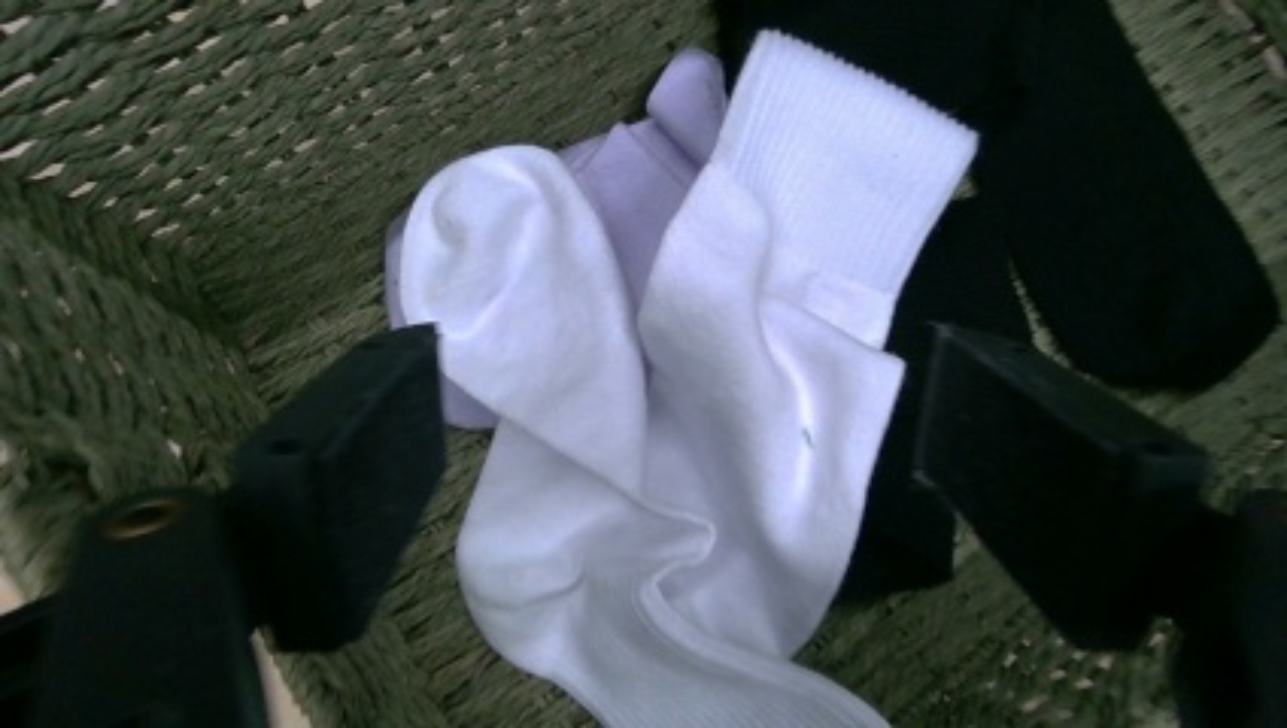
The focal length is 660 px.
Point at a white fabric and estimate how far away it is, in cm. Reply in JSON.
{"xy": [660, 532], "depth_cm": 19.0}
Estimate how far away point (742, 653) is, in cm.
17.0
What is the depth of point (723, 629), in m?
0.18
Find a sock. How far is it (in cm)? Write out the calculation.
Position in the image: (1142, 274)
Edges: (1020, 66), (1205, 383)
Apparent size = √((1205 - 1020)² + (383 - 66)²) = 367 px
Physical size ≈ 12.8 cm
Depth = focal length × physical size / apparent size = 660 × 12.8 / 367 = 23.0 cm
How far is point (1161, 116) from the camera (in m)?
0.24
